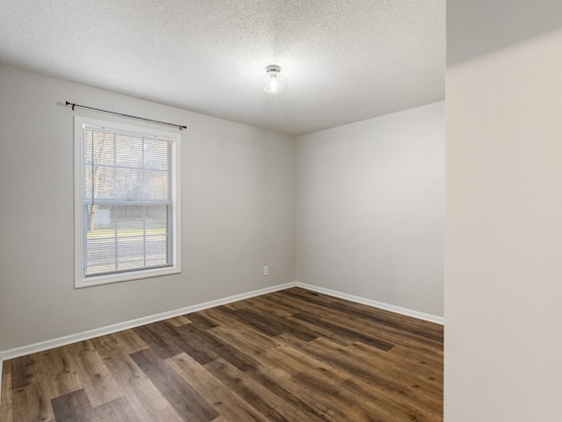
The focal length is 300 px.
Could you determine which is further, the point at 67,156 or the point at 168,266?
the point at 168,266

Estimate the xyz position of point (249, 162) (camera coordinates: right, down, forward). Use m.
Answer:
(-0.47, -0.73, 4.49)

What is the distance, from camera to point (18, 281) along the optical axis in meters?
2.74

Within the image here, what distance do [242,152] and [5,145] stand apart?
2.54 m

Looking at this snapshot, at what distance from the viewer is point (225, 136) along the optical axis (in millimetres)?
4218

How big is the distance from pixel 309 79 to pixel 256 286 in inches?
120

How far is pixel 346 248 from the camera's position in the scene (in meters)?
4.36

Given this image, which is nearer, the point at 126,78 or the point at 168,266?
the point at 126,78

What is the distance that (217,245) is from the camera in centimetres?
414

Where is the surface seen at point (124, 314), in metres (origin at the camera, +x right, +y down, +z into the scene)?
(-1.72, 1.15, 3.34)

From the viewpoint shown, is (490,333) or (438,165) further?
(438,165)

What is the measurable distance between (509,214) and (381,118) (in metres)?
3.39

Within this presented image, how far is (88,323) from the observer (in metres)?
3.10

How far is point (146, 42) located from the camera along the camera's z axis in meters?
2.24

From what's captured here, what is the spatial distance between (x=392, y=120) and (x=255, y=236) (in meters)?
2.56

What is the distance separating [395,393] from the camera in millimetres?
2098

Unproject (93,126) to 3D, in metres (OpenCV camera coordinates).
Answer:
(-1.94, -0.88, 3.14)

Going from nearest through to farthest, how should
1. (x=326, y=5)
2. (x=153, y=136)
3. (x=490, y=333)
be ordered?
1. (x=490, y=333)
2. (x=326, y=5)
3. (x=153, y=136)

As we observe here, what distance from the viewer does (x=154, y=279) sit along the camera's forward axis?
3.58 metres

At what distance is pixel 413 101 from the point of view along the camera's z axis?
11.1ft

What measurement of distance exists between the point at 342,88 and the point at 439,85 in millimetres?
972

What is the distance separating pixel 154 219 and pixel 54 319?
134cm

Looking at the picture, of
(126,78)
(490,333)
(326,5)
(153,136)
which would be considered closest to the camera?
(490,333)
